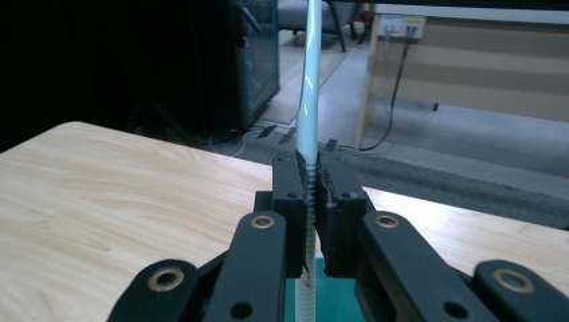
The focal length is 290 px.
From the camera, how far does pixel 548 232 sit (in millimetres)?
304

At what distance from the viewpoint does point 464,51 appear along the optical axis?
1110 mm

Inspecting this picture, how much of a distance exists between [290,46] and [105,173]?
10.226ft

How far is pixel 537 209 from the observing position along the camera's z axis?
1.203 metres

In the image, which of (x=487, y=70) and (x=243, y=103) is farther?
(x=243, y=103)

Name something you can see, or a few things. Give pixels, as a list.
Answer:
- teal cup (336,302)
- toothbrush (307,114)

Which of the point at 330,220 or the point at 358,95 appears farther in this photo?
the point at 358,95

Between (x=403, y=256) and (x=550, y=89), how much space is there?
1415 mm

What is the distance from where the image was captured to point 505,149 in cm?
155.4

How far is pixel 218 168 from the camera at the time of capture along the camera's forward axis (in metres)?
0.407

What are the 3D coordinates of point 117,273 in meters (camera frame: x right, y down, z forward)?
(-0.160, 0.108, 0.277)

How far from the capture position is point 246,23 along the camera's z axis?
4.501 feet

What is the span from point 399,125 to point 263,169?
5.190ft

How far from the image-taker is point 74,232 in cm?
31.8

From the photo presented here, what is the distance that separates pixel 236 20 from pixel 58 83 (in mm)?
749

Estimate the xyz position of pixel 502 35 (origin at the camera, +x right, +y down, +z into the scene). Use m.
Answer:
(0.783, -0.449, 1.037)

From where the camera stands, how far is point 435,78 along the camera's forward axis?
3.948 feet

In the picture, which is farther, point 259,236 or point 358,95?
point 358,95
